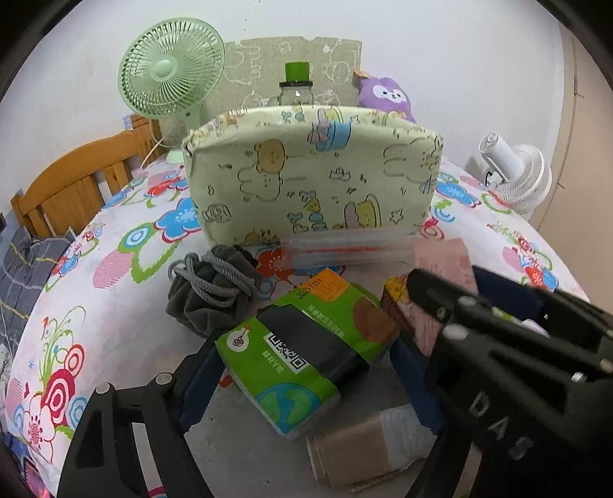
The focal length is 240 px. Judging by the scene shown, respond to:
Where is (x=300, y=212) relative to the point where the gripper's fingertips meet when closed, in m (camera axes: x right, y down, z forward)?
(-0.006, -0.076, 0.045)

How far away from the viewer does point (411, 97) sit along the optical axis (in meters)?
0.515

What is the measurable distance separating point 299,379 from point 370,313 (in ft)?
0.151

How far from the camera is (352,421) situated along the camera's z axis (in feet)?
0.322

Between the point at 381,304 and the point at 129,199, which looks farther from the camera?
the point at 129,199

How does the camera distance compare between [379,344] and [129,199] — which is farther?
[129,199]

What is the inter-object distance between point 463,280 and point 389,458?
10.2cm

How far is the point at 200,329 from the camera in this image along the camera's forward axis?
114 millimetres

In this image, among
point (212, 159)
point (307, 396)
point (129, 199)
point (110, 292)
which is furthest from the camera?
point (129, 199)

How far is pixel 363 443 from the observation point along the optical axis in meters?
0.081

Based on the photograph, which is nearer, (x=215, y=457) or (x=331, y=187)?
(x=215, y=457)

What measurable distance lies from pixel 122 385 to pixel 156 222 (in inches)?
7.78

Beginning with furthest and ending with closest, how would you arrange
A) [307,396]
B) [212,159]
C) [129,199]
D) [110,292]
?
[129,199]
[110,292]
[212,159]
[307,396]

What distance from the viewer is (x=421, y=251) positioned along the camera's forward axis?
137 millimetres

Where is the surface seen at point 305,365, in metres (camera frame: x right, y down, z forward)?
(-0.002, 0.040, 0.090)

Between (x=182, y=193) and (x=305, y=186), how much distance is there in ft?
0.736

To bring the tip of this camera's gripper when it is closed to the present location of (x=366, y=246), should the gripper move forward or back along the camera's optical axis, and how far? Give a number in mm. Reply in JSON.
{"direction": "forward", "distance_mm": 28}

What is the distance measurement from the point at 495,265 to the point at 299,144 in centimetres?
21.0

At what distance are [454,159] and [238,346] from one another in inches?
35.23

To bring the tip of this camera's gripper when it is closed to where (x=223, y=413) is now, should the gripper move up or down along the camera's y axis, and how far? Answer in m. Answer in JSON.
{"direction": "down", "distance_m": 0.041}

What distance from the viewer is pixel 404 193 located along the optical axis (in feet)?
0.572

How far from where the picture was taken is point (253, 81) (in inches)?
17.95

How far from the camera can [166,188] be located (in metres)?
0.307

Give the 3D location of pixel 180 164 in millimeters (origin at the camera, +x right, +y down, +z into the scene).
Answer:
(-268, -215, 403)

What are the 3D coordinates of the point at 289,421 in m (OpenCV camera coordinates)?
(-0.007, 0.058, 0.076)

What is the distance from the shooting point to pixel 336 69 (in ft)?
1.500

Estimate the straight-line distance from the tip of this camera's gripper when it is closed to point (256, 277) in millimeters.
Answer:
44
